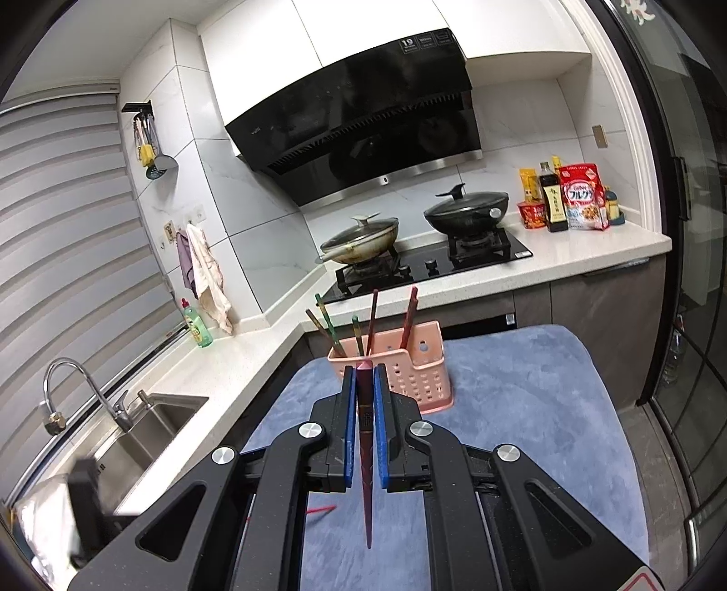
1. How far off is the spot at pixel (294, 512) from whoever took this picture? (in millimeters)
46 mm.
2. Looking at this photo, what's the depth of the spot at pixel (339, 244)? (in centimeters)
97.5 cm.
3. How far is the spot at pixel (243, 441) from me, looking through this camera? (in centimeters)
58.8 cm.
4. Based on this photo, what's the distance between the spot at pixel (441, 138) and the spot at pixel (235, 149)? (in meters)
0.828 m.
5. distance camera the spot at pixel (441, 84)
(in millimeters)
685 mm.
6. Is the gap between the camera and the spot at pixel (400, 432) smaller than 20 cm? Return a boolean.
True
